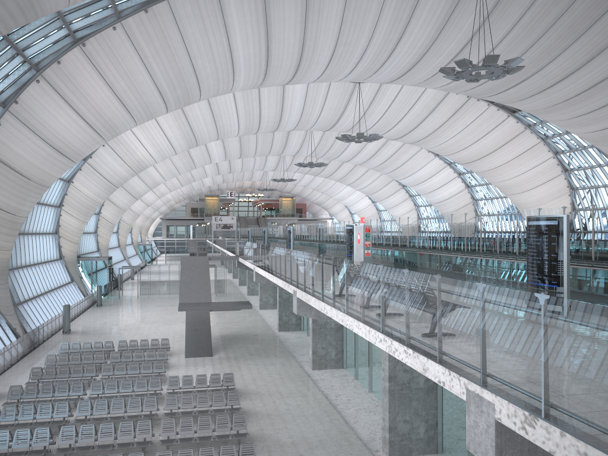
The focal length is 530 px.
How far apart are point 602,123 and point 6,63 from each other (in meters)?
36.7

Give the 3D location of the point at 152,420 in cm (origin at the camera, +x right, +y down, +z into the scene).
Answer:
(-527, 670, 1837)

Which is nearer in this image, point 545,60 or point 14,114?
point 14,114

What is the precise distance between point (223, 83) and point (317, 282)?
21.8 metres

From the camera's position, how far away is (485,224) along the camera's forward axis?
16.7 m

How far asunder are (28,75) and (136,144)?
20605mm

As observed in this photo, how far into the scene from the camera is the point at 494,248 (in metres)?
16.2

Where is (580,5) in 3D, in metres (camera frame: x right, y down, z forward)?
(14.98, -12.02, 28.47)

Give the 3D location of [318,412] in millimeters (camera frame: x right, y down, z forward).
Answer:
(526, 6693, 19055)

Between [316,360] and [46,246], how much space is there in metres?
26.7

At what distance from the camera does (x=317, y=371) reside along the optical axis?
24967 millimetres

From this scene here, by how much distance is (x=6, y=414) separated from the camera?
1750 centimetres

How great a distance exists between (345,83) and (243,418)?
3415 centimetres

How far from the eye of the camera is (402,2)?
2750 centimetres

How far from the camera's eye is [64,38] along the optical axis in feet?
76.7

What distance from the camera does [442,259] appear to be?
16.4 metres

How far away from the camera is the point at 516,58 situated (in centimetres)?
2392

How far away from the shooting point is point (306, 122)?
50437 millimetres

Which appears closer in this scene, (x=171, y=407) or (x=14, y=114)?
(x=171, y=407)

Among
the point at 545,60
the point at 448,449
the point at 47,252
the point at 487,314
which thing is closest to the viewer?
the point at 487,314

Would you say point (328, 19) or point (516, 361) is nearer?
point (516, 361)

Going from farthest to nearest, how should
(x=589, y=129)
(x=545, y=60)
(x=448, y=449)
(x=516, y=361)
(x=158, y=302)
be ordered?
(x=158, y=302)
(x=589, y=129)
(x=545, y=60)
(x=448, y=449)
(x=516, y=361)

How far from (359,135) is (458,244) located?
25264 mm
